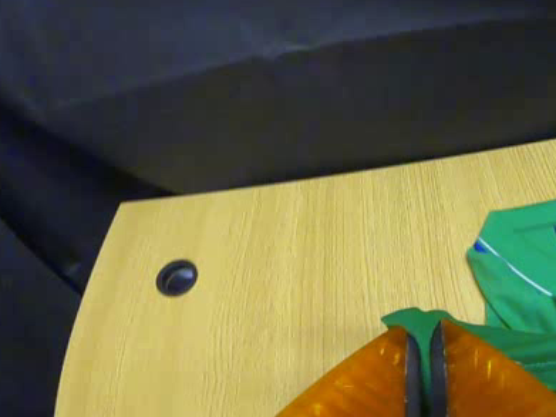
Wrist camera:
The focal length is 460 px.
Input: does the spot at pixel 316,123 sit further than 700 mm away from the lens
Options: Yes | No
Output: No
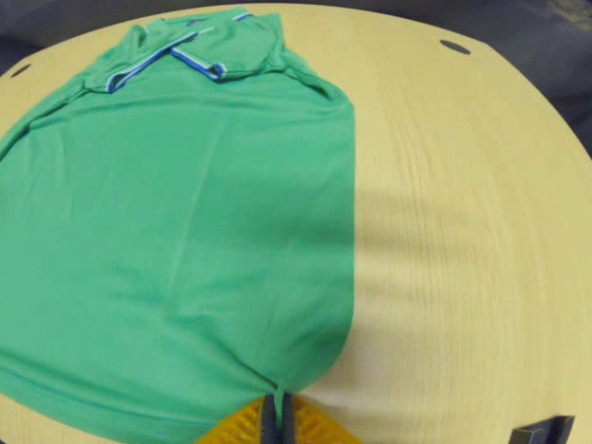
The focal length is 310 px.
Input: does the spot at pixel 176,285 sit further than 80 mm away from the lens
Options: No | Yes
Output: Yes
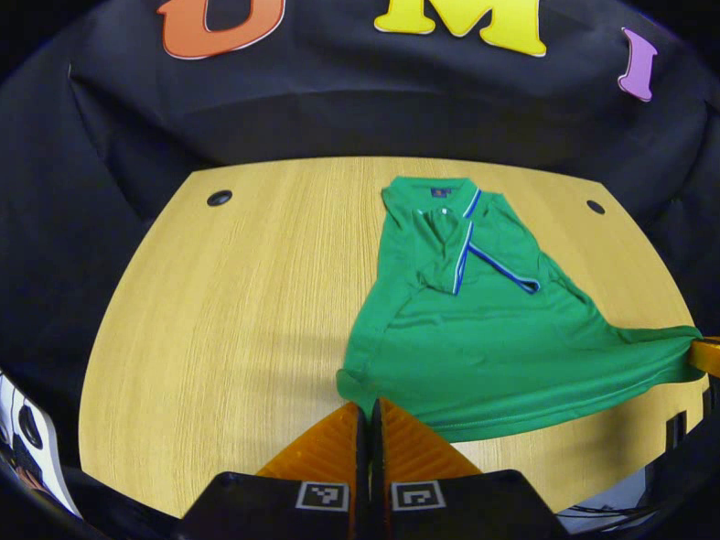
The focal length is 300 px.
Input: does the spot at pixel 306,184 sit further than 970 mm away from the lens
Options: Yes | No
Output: No
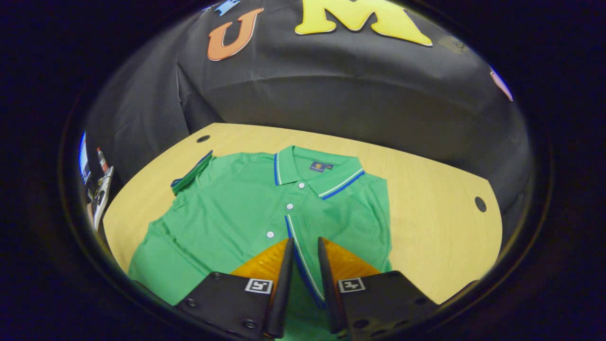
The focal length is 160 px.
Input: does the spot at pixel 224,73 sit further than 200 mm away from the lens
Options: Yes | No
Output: Yes
